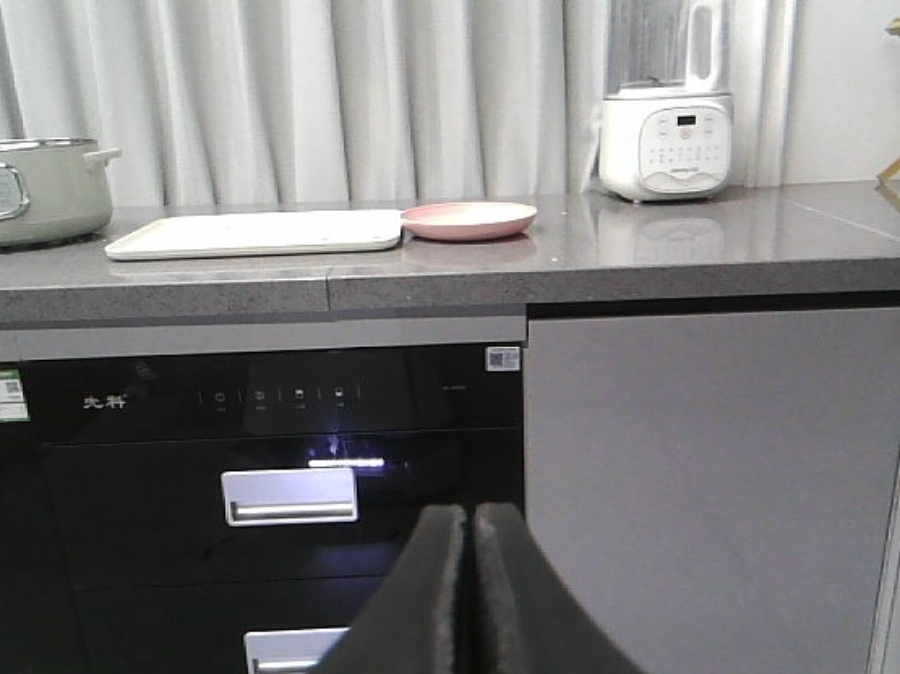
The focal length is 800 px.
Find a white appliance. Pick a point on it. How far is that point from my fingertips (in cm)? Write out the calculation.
Where the fingertips would meet: at (471, 565), depth ≈ 12.0 cm
White appliance: at (668, 98), depth ≈ 127.8 cm
Forward = object depth − fingertip depth = 127.8 − 12.0 = 115.8 cm
Right of the fingertips ≈ 31.3 cm
Down from the fingertips ≈ -45.2 cm
Total distance = √(forward² + right² + down²) = √(115.8² + 31.3² + (-45.2)²) = 128.2 cm
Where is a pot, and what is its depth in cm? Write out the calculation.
Pixel: (20, 190)
Opposite edges: (35, 140), (38, 242)
Apparent size = √((38 − 35)² + (242 − 140)²) = 102 px
Actual size ≈ 13.8 cm
Depth = focal length × actual size ÷ apparent size = 800 × 13.8 ÷ 102 = 108.2 cm
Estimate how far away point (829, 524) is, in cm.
103.7
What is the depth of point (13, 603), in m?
1.06
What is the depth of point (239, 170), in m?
1.52
